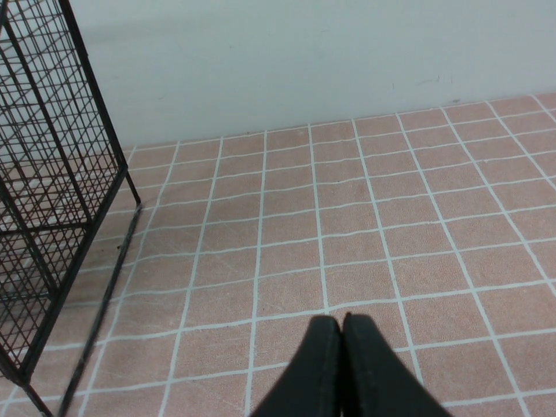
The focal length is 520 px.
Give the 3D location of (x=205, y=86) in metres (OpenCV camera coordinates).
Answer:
(-0.077, -0.131, 0.569)

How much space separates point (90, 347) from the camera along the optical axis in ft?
1.155

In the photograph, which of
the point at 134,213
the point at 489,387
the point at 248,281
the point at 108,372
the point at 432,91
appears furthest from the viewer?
the point at 432,91

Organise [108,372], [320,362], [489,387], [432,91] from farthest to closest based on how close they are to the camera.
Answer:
1. [432,91]
2. [108,372]
3. [489,387]
4. [320,362]

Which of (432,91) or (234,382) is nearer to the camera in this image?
(234,382)

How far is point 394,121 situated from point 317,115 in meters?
0.086

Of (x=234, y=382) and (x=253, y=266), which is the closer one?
(x=234, y=382)

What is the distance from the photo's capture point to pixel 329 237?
41.0 centimetres

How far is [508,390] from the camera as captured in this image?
0.275 meters

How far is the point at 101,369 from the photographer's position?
334 millimetres

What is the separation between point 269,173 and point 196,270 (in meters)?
0.143

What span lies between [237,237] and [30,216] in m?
0.195

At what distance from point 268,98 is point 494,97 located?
0.249 m

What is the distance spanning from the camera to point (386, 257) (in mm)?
379

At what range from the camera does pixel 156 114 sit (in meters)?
0.588

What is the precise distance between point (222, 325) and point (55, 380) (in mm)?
105

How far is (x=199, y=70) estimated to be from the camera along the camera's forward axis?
21.98 inches

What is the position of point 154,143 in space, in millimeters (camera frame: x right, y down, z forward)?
(-138, -73, 604)

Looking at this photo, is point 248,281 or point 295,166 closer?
point 248,281

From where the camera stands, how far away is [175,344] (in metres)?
0.342

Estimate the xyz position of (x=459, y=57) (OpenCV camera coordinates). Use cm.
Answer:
(19.0, -15.8, 54.1)

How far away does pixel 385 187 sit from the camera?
454 mm

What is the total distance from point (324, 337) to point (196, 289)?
0.955 ft
